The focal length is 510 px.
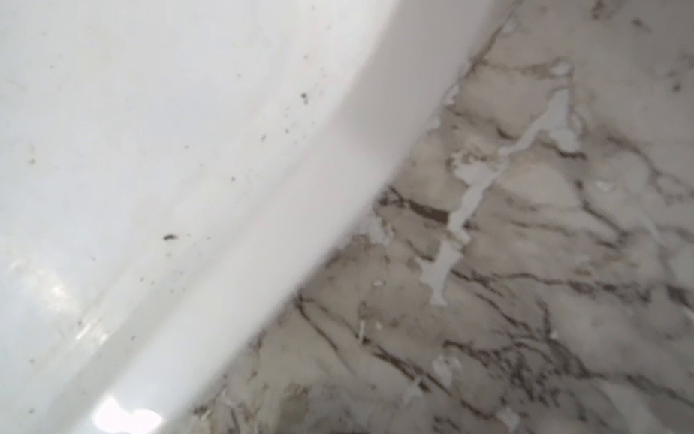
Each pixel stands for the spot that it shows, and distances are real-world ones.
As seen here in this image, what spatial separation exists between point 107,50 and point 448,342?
86 mm

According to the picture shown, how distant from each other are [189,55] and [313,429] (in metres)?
0.073

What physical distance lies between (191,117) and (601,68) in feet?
0.252

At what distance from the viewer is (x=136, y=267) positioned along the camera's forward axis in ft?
0.327

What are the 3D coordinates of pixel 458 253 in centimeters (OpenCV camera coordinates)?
(2.0, 0.6, 9.8)

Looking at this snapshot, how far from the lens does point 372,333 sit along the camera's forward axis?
0.100 m

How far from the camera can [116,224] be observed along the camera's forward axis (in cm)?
9.9

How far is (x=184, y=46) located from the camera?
0.096 meters

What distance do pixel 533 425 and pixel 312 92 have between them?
0.234 feet

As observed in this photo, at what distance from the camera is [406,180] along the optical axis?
0.320ft

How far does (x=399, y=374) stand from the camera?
0.101 m

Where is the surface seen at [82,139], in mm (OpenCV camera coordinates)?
(-54, -15, 97)

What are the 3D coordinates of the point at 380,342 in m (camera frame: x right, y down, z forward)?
(0.006, 0.022, 0.100)

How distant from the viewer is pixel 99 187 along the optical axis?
98mm

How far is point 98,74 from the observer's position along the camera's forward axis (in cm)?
9.6

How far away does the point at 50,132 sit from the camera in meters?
0.097

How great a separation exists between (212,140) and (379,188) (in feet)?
0.112

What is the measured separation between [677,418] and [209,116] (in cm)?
10.0
